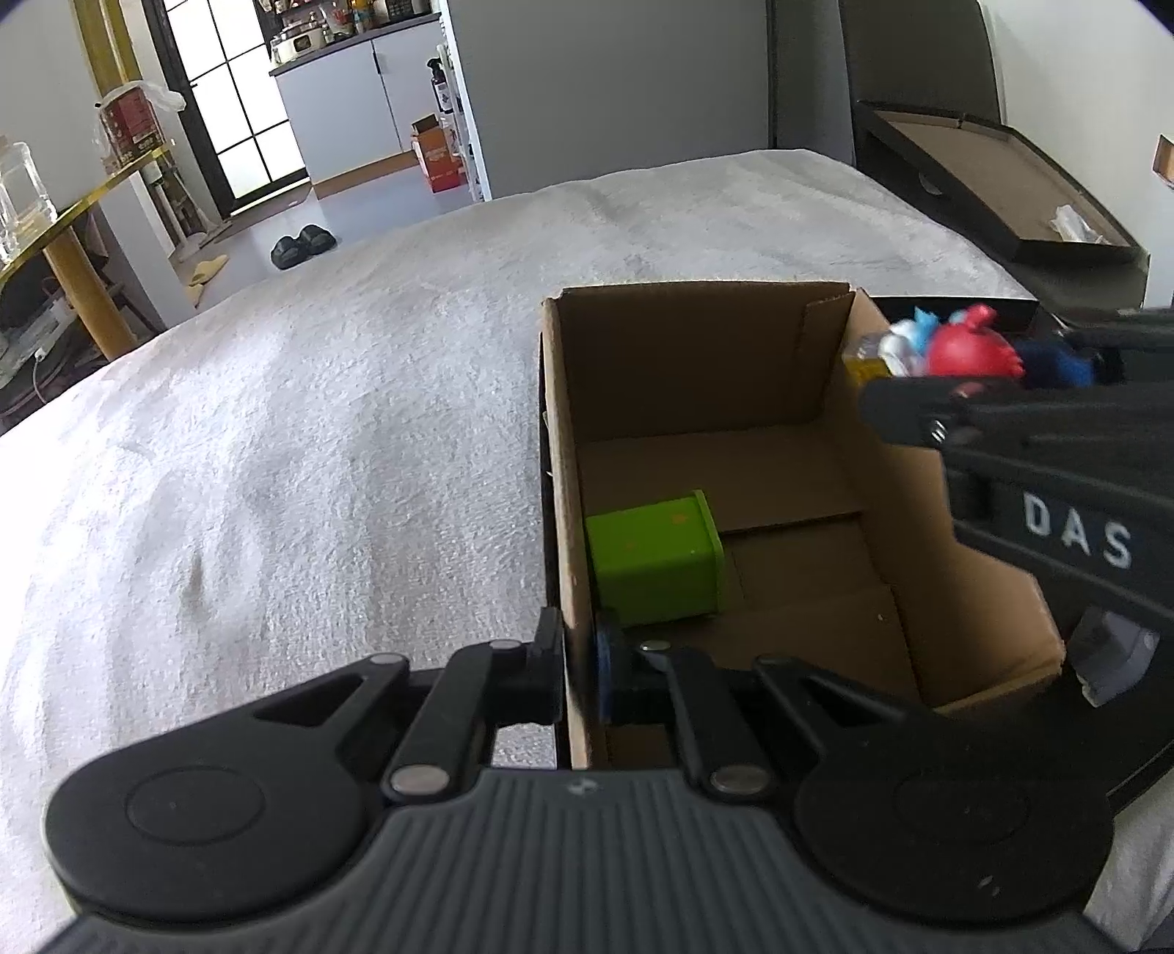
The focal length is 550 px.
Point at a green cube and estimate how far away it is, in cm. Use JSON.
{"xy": [658, 558], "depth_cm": 19.6}
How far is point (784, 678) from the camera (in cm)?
8.5
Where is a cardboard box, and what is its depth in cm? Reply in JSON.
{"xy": [442, 166], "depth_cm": 174.3}
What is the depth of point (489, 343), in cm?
39.4
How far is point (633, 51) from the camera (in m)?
1.116
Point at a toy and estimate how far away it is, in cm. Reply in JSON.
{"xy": [963, 349], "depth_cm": 10.0}
